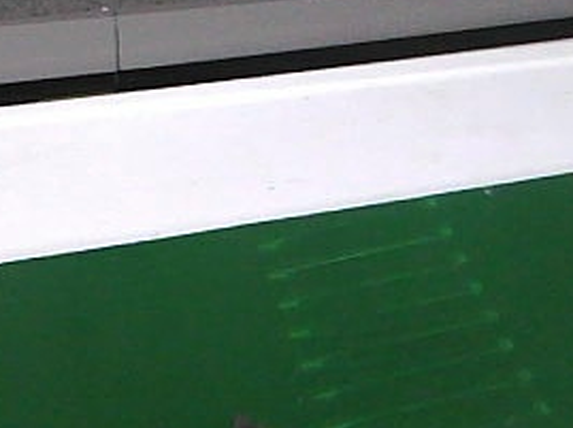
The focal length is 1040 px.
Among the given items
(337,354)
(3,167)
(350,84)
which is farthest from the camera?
(350,84)

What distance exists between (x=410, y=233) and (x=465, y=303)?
4.1cm

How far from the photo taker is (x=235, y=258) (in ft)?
1.356

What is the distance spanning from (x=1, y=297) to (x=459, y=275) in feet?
0.583

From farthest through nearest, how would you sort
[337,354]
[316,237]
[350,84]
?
[350,84] → [316,237] → [337,354]

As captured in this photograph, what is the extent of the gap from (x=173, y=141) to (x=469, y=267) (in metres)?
0.211

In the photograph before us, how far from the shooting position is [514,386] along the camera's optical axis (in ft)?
1.236

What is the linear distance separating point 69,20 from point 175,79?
7.6 centimetres

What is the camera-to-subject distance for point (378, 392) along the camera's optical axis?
0.371 meters

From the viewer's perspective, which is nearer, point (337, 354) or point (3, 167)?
point (337, 354)

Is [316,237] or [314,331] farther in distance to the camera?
[316,237]

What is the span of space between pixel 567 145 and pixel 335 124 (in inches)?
4.96

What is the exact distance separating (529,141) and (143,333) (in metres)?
0.284

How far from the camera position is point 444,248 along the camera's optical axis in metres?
0.424

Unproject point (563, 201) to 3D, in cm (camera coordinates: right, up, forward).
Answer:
(11.5, 0.5, 44.5)

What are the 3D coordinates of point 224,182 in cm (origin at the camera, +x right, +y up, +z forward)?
(-3.2, 1.7, 54.7)

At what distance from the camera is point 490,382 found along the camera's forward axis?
1.237 feet

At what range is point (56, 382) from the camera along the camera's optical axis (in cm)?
36.7

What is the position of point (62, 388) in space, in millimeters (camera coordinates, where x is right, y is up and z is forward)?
(-80, -62, 365)

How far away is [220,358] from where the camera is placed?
14.90 inches

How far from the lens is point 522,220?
43.6 cm

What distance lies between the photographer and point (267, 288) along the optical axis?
40.4 centimetres
